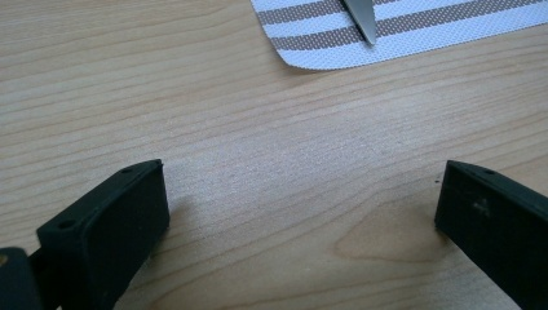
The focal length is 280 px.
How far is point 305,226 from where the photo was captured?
97 mm

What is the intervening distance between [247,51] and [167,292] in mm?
105

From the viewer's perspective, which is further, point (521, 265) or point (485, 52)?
point (485, 52)

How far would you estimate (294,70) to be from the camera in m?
0.127

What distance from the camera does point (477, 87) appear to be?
0.123 metres

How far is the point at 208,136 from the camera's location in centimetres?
11.3

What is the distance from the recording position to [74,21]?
0.464 ft

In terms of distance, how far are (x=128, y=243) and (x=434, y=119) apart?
0.119 m

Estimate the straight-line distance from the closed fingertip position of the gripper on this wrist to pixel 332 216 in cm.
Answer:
2.3

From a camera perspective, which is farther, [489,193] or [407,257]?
[407,257]

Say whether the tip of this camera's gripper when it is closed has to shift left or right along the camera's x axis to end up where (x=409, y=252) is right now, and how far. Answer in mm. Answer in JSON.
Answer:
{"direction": "right", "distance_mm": 35}

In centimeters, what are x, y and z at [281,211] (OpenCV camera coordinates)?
(0.2, 2.0, 9.9)

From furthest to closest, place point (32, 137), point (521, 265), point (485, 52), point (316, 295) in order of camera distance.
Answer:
point (485, 52)
point (32, 137)
point (316, 295)
point (521, 265)

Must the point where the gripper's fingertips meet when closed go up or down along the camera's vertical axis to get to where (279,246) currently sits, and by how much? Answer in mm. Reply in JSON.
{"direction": "down", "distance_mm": 23}

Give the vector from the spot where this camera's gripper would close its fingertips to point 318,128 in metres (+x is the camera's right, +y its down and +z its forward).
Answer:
(0.008, -0.018, 0.000)

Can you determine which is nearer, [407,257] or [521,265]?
[521,265]

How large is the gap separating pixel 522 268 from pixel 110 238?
0.296 ft

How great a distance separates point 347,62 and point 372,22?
27 millimetres

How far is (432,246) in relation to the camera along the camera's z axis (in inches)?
3.69

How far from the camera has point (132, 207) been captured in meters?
0.070

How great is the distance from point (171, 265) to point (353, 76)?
10.5cm

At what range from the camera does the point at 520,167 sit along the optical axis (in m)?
0.107

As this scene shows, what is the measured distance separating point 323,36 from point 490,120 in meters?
0.081

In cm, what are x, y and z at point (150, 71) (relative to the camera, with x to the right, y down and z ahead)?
(-5.6, -3.8, 12.7)

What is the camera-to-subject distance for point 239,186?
10.3cm

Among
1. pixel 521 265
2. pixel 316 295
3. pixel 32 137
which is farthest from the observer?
pixel 32 137

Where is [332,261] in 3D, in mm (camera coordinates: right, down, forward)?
(19, 35, 92)
